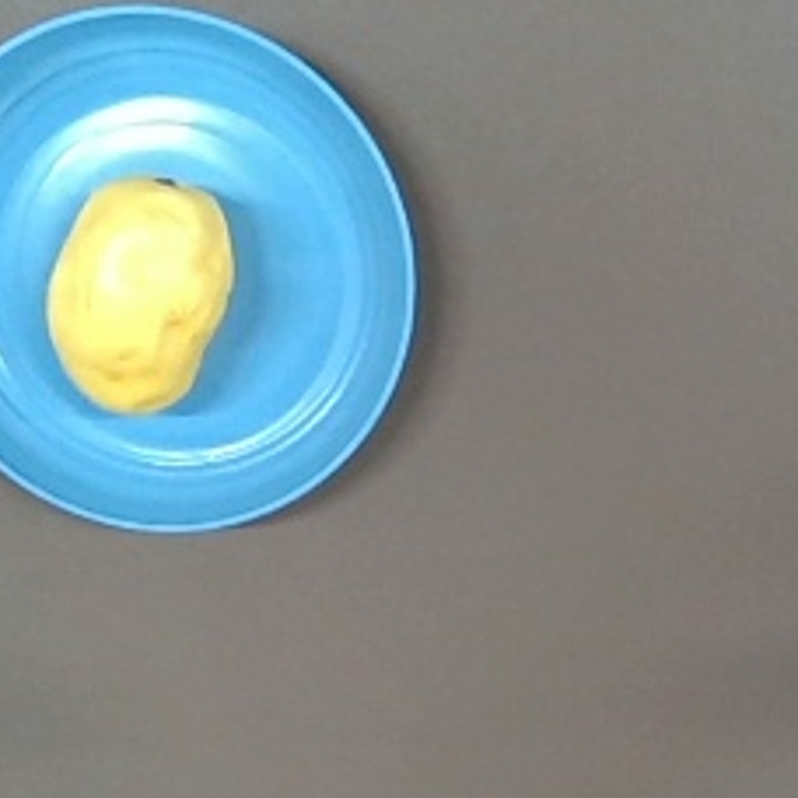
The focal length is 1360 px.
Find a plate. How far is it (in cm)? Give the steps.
Position in the image: (89, 99)
Opposite edges: (155, 8), (155, 530)
Size in the image = 530 - 8 = 522 px
Real size: about 20.2 cm
Depth = focal length * real size / size in the image = 1360 * 20.2 / 522 = 52.6 cm
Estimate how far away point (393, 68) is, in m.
0.521
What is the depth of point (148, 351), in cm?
50.6
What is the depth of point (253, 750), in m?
0.601
